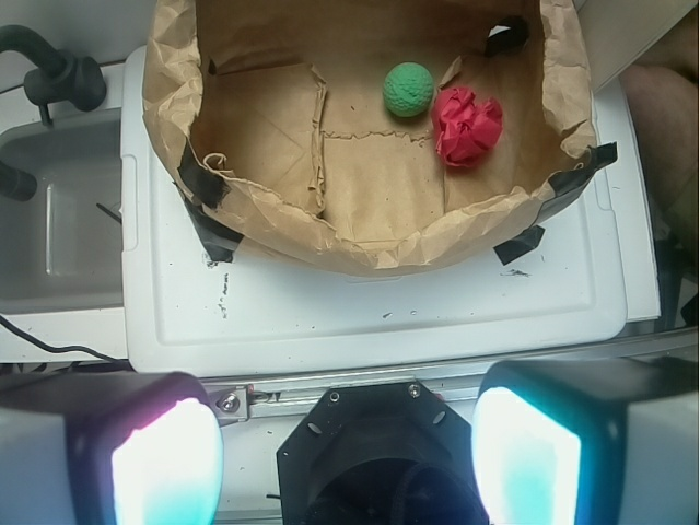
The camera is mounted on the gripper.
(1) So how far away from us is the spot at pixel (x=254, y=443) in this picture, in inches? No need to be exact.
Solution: 11 inches
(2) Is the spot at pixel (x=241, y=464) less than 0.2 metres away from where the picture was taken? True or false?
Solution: false
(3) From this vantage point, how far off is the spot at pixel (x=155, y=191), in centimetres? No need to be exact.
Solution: 31 centimetres
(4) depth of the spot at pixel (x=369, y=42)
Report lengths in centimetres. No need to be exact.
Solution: 30 centimetres
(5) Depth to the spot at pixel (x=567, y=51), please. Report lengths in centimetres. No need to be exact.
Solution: 18 centimetres
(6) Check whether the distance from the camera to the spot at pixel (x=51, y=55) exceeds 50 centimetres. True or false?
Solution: false
